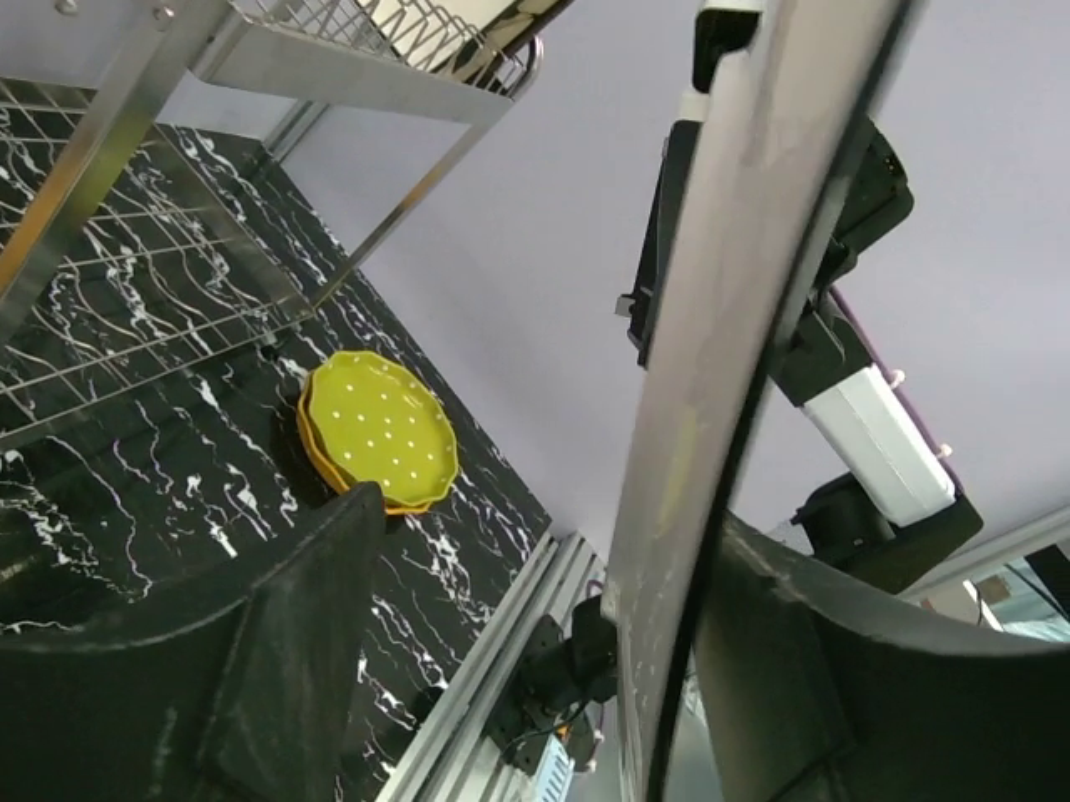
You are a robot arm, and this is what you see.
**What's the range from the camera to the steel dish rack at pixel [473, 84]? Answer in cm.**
The depth is 45.9 centimeters.

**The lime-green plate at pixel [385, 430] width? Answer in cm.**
That'd be about 19.3 centimeters.

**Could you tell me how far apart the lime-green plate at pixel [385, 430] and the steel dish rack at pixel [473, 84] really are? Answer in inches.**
approx 15.4 inches

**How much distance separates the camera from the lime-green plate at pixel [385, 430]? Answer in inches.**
Its depth is about 28.7 inches.

